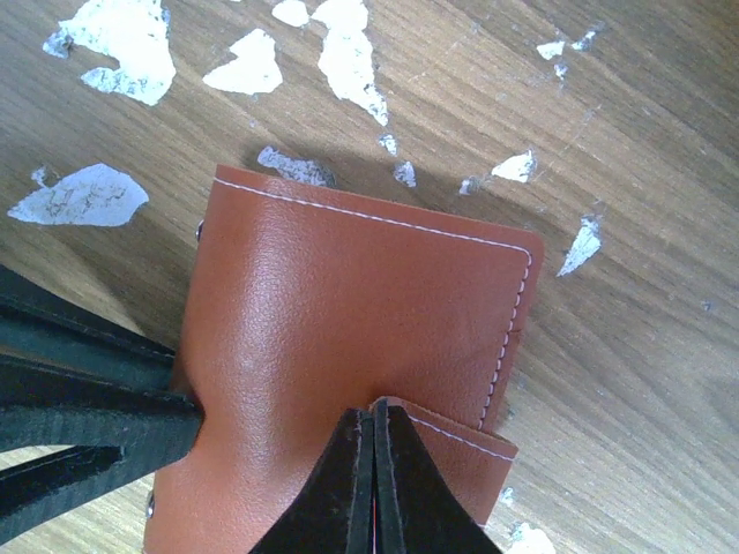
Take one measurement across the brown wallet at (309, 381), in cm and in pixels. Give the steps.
Physical size ≈ 7.4 cm
Edges: (177, 358), (494, 414)
Apparent size = √((494 - 177)² + (414 - 358)²) = 322 px
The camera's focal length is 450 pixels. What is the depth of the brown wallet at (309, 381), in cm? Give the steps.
Distance = focal length × physical size / apparent size = 450 × 7.4 / 322 = 10.3 cm
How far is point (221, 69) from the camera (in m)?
0.105
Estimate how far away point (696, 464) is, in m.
0.113
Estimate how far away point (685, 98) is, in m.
0.098
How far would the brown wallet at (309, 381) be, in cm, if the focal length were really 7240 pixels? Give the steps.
Distance = focal length × physical size / apparent size = 7240 × 7.4 / 322 = 166.4 cm
